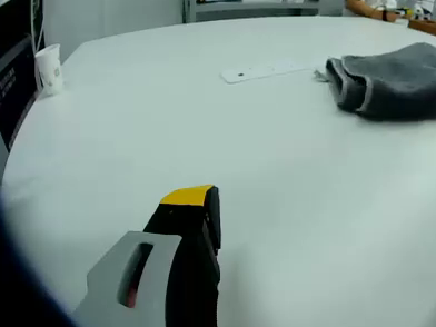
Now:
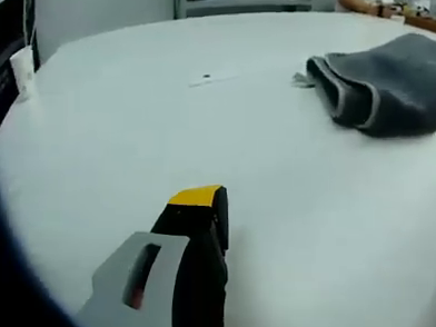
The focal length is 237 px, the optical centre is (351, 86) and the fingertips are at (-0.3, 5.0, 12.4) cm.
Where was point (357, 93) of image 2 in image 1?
[359, 86]
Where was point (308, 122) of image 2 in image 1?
[321, 117]
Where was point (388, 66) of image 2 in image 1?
[395, 67]
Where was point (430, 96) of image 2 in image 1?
[430, 93]
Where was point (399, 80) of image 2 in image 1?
[404, 79]
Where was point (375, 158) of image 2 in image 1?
[384, 146]
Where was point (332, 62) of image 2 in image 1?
[346, 63]
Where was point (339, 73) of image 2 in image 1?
[354, 72]
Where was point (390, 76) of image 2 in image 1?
[397, 75]
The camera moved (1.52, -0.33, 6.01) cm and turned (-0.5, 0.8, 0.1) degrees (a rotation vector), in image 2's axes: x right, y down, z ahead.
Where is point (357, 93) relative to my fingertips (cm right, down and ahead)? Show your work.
Match in image 1: (359, 86)
Lens distortion: small
Without the rotation = (359, 86) rotated by (0.5, -0.8, -0.1) degrees = (356, 84)
Shift in y = 84 - 93 = -9 px, too small to triangulate
Depth by eye ≈ 25.1 cm
Right of the camera = (x - centre x) * depth / focal length = (357 - 351) * 25.1 / 237 = 0.6 cm
Down from the camera = (y - centre y) * depth / focal length = (93 - 86) * 25.1 / 237 = 0.7 cm
Offset = (right, down, depth) - fingertips = (0.6, 0.7, 25.1) - (-0.3, 5.0, 12.4) = (0.9, -4.3, 12.7) cm
Between the fingers? no
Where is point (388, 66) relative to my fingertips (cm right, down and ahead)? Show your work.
Match in image 1: (395, 67)
Lens distortion: small
Without the rotation = (395, 67) rotated by (0.5, -0.8, -0.1) degrees = (392, 65)
Shift in x = 392 - 388 = 4 px, too small to triangulate
Depth by eye ≈ 33.5 cm
Right of the camera = (x - centre x) * depth / focal length = (388 - 351) * 33.5 / 237 = 5.2 cm
Down from the camera = (y - centre y) * depth / focal length = (66 - 86) * 33.5 / 237 = -2.8 cm
Offset = (right, down, depth) - fingertips = (5.2, -2.8, 33.5) - (-0.3, 5.0, 12.4) = (5.5, -7.8, 21.1) cm
Between the fingers? no
